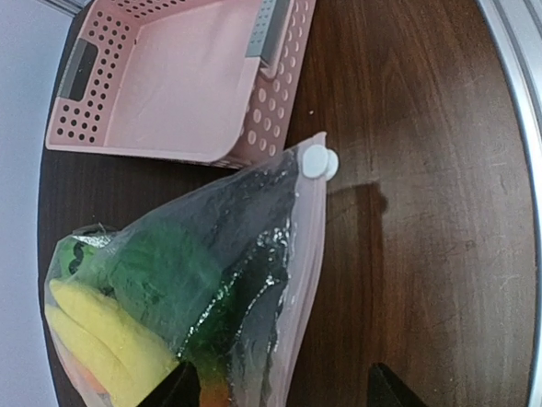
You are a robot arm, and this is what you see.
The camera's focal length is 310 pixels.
1. What depth would a depth sensor at the camera report for the surface at [407, 205]? Give it in inches. Reply in plain English.
That's 7.7 in.
2. please estimate depth for the surface at [430, 149]
Give it in inches. Reply in plain English.
Estimated at 7.6 in.
3. How far away from the viewer does the surface at [362, 15] sit? Give it in inches. Reply in plain English.
Roughly 8.8 in from the viewpoint.
4. What's the distance from my viewpoint to the surface at [120, 102]? Give it in inches. Reply in plain English.
About 14.3 in from the camera.
5. what depth is the surface at [33, 123] at
Give it in inches. Reply in plain English.
Maybe 19.7 in.
6. Which is further off, the surface at [382, 204] or the surface at [119, 63]? Reply in plain English.
I'd go with the surface at [119, 63].
